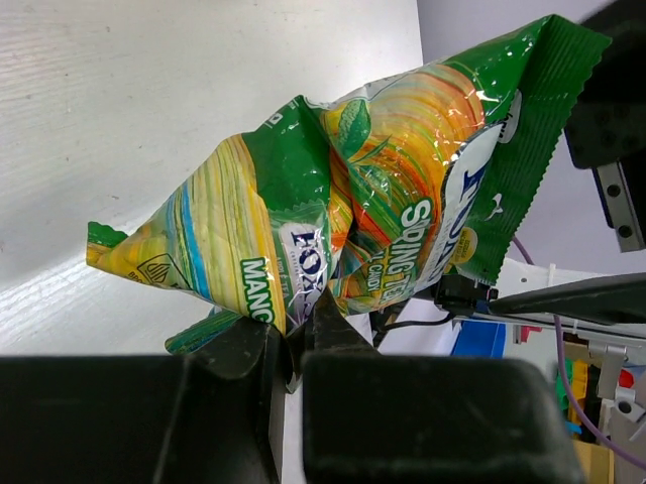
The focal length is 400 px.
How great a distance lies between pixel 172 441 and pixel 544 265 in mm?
873

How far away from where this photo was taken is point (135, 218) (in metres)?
0.26

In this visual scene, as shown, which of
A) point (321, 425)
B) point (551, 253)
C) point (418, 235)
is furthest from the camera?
point (551, 253)

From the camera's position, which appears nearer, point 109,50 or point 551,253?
point 109,50

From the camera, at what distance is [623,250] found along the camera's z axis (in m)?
0.20

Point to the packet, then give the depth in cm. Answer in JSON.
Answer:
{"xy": [344, 213], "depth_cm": 11.1}

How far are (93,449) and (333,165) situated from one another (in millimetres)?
95

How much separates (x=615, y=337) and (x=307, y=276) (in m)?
0.50

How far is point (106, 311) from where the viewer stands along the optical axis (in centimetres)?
24.5

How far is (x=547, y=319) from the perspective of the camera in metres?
0.45

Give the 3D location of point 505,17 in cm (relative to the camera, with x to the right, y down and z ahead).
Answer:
(29.6, -35.7, 61.1)

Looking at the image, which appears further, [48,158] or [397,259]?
[48,158]

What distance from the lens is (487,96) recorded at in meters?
0.11

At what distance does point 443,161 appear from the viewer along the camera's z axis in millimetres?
116

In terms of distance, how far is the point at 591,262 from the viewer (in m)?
0.73

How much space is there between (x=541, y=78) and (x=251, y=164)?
8.7cm

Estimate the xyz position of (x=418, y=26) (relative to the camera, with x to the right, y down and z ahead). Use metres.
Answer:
(0.165, -0.352, 0.631)

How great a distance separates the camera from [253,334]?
0.299 feet
